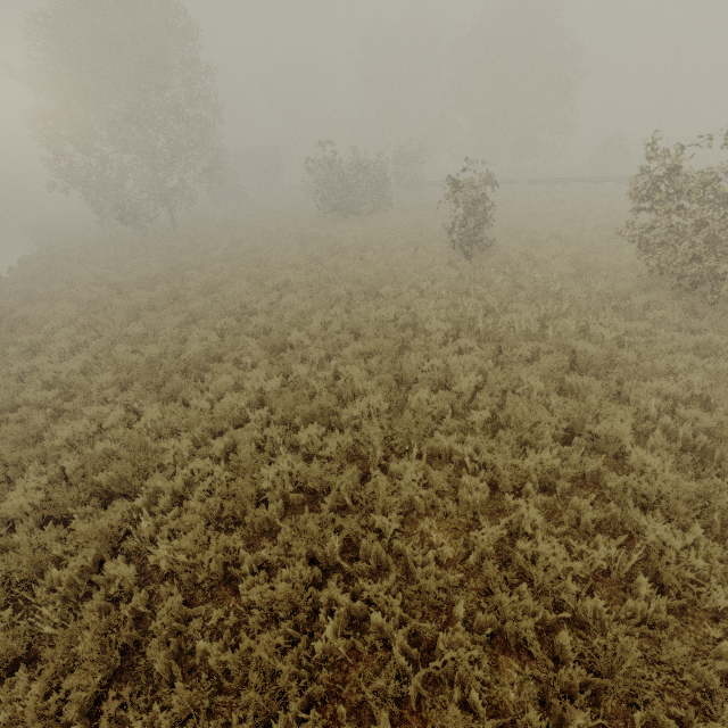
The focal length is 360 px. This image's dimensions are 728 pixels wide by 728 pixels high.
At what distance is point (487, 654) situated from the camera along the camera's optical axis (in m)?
3.67

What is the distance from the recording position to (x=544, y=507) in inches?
184

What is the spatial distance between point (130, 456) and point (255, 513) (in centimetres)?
261

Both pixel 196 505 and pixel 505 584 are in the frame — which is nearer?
pixel 505 584

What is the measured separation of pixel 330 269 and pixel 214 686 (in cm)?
1252

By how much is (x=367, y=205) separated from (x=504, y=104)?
21.9 m

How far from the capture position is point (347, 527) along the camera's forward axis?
450 centimetres

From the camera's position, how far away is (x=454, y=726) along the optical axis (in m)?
3.23

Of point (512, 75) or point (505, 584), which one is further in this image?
point (512, 75)

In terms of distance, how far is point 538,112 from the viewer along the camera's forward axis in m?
31.7

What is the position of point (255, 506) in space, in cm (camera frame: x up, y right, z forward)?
(-203, -154, 516)

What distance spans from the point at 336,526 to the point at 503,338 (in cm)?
568

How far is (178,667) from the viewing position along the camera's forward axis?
3.54 metres

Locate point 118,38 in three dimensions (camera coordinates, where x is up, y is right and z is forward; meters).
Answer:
(19.86, -14.94, 22.19)

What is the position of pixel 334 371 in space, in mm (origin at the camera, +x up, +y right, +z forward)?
(-171, -669, 8398)

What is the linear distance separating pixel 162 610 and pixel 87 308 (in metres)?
13.7

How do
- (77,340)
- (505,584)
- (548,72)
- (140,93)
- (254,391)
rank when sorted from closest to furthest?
1. (505,584)
2. (254,391)
3. (77,340)
4. (140,93)
5. (548,72)

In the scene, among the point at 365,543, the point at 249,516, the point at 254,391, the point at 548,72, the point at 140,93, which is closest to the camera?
the point at 365,543

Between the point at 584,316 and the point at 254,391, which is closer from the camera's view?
the point at 254,391

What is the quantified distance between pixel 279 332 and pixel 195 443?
4.25 meters

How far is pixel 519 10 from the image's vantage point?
31.8m
